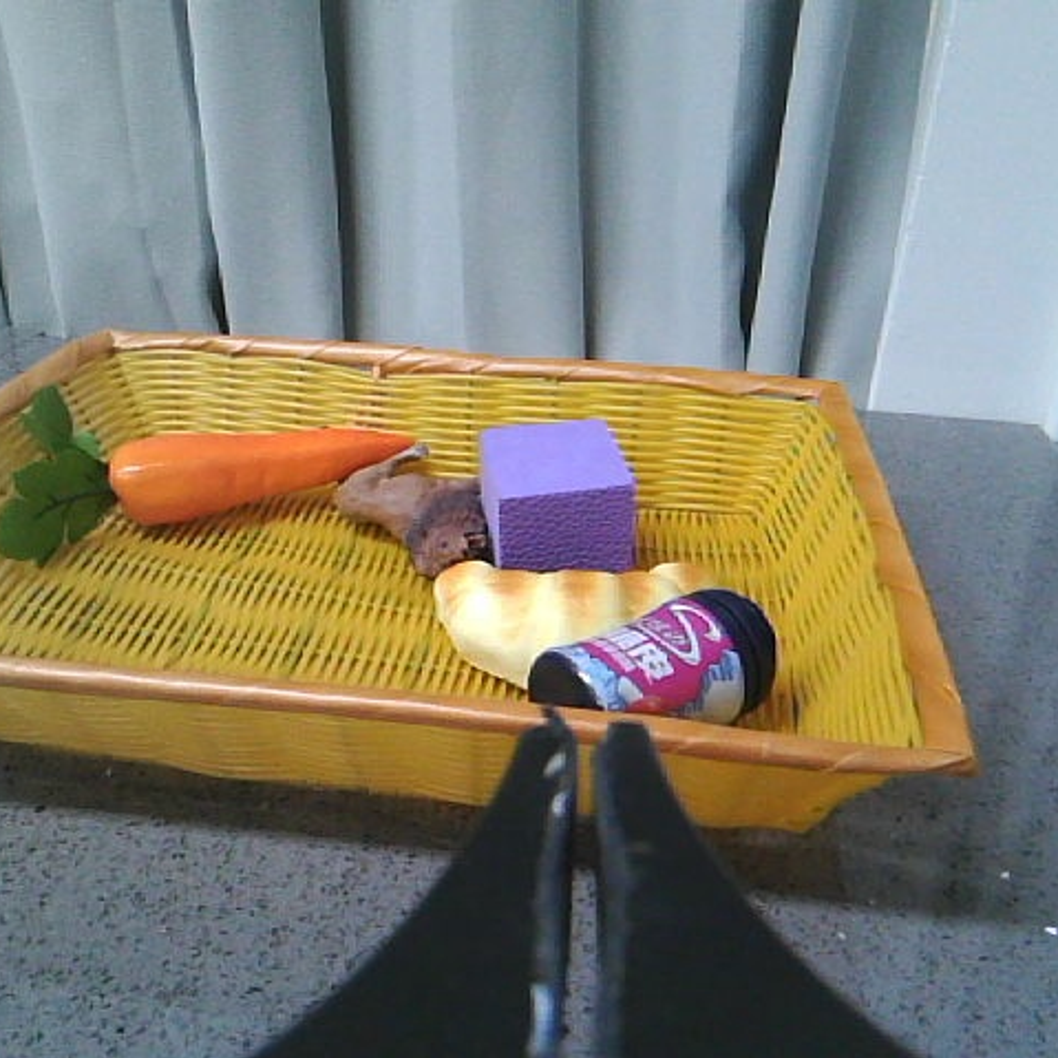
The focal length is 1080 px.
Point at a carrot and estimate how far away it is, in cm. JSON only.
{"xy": [182, 475], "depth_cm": 49.7}
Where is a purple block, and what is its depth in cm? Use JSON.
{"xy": [555, 480], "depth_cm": 45.5}
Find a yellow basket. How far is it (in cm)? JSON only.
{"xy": [266, 641], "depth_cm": 44.2}
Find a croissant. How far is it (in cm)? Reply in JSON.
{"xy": [500, 617], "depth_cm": 41.4}
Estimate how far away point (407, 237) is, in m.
0.706
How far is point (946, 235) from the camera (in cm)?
66.1
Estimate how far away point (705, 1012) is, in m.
0.065
